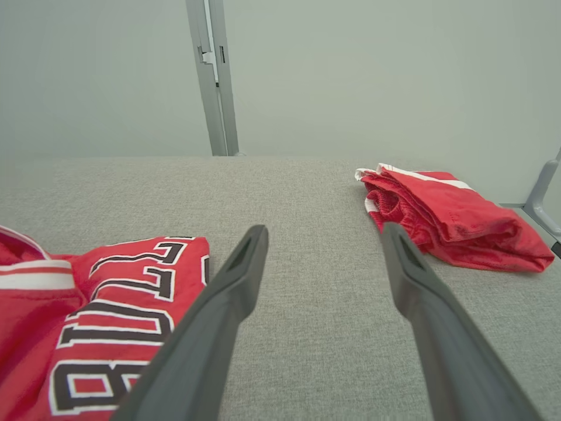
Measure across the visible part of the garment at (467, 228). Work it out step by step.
Actual size: about 22.0 cm
Edges: (356, 172), (544, 268)
Size in pixels = sqrt((544 - 356)^2 + (268 - 172)^2) = 211 px
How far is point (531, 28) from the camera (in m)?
0.654
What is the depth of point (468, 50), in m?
0.674
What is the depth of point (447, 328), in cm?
6.8
